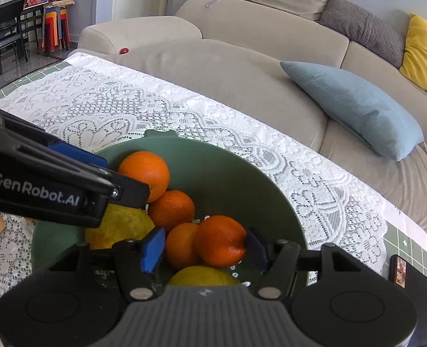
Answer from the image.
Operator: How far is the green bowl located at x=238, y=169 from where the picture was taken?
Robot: 7.8 in
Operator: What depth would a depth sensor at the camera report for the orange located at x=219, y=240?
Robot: 5.5 in
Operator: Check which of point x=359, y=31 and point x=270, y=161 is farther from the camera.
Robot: point x=359, y=31
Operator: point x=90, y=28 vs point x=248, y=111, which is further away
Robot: point x=90, y=28
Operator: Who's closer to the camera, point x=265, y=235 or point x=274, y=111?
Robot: point x=265, y=235
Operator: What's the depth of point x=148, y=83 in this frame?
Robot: 18.4 in
